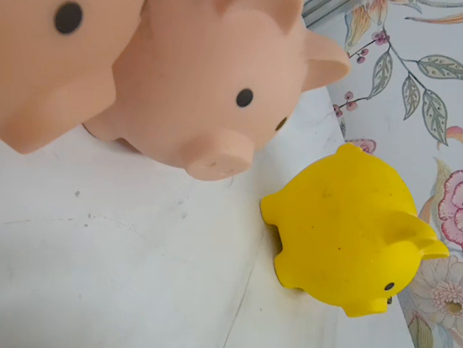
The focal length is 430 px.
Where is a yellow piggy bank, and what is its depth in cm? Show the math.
Position in the image: (343, 214)
Endpoints: (302, 171), (388, 303)
Apparent span = sqrt((388 - 302)^2 + (303 - 171)^2) = 158 px
Actual span: about 10.8 cm
Distance from the camera = focal length * actual span / apparent span = 430 * 10.8 / 158 = 29.4 cm
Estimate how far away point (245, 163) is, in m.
0.198
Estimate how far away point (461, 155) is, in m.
0.681
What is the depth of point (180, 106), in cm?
17.3
